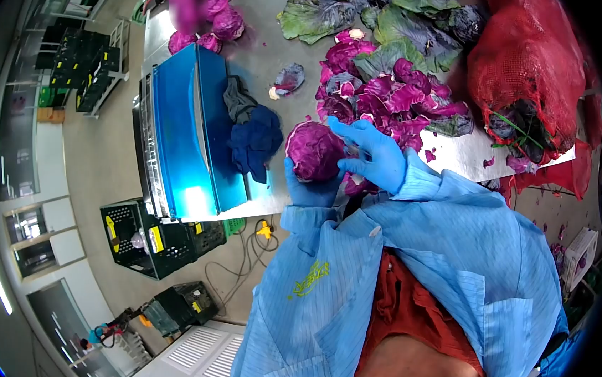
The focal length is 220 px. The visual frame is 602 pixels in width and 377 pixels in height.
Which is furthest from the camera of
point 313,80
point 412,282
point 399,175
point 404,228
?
point 313,80

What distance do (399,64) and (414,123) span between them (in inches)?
5.95

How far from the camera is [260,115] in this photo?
0.552 meters

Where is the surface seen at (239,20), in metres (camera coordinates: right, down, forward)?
(-0.169, -0.501, 0.491)

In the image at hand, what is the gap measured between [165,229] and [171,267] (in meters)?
0.185

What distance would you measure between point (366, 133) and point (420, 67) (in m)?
0.334

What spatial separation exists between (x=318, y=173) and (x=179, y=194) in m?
0.394

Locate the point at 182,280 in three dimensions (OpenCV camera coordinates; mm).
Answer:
(-1168, 928, 1821)

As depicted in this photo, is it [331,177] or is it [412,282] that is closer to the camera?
[412,282]

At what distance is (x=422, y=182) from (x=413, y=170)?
0.089 ft

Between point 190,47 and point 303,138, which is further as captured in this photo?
point 190,47

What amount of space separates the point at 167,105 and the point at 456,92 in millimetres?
787

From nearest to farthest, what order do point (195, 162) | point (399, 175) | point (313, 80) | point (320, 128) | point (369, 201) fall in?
1. point (399, 175)
2. point (320, 128)
3. point (369, 201)
4. point (195, 162)
5. point (313, 80)

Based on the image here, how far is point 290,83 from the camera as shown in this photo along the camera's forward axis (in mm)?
565

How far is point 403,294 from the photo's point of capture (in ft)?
0.575

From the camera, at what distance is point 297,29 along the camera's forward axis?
520mm

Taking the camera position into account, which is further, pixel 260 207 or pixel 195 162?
pixel 260 207

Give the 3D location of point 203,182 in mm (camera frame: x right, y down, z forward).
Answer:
(-240, -15, 503)

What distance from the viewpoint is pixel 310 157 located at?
369 millimetres

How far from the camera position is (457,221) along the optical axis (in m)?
0.218

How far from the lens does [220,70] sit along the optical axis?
1.888 ft

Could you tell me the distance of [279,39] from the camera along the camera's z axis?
21.64 inches

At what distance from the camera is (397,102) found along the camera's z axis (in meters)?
0.449
